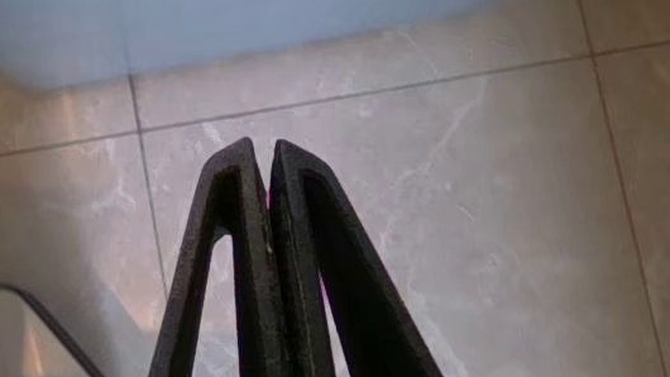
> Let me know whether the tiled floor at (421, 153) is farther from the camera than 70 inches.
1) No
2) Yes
1) No
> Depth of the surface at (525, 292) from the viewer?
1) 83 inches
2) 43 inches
2) 43 inches
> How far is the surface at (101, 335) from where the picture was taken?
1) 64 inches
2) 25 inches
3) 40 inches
3) 40 inches
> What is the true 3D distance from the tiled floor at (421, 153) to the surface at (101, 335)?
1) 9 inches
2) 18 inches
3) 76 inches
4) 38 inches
2) 18 inches
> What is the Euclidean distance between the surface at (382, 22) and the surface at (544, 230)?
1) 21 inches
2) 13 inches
2) 13 inches
